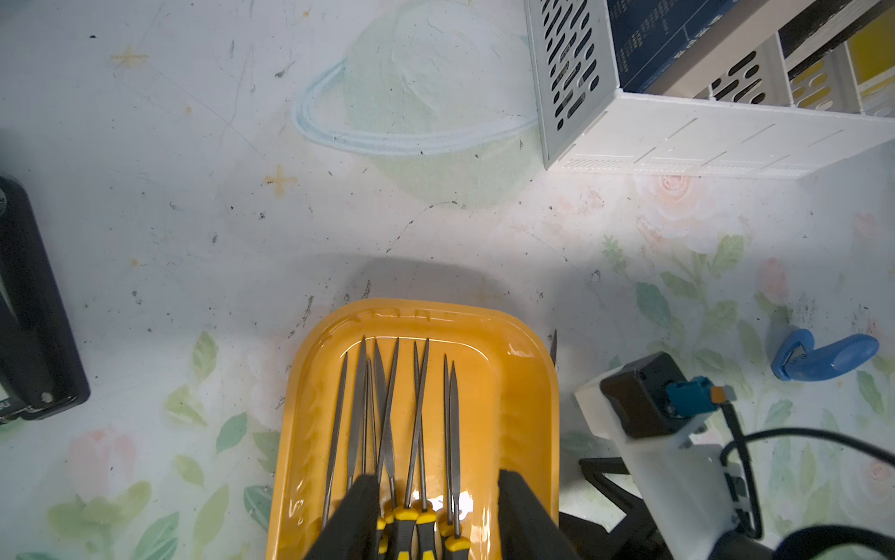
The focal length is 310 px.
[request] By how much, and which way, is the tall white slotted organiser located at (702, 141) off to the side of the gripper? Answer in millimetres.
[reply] 232 to the right
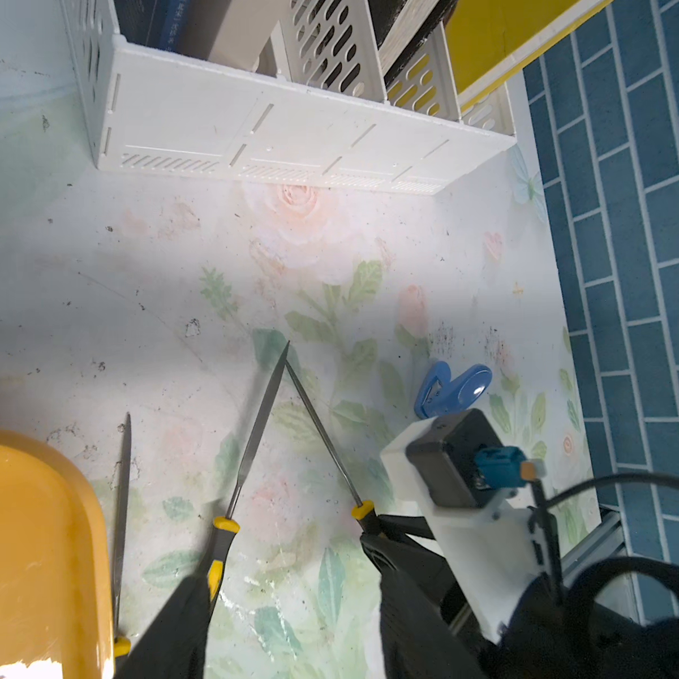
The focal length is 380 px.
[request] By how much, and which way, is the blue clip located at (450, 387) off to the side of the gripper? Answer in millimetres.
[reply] 141 to the right
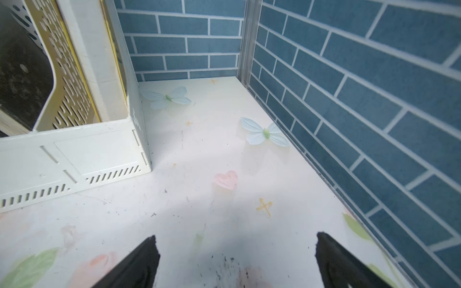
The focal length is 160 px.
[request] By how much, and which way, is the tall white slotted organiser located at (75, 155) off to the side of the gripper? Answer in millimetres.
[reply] 179 to the left
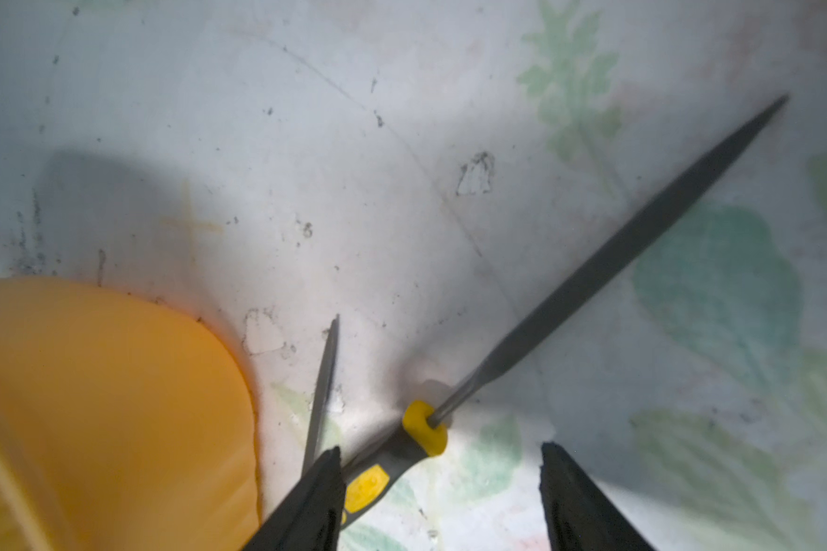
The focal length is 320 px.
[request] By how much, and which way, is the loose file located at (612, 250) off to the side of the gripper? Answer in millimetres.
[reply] 48 to the right
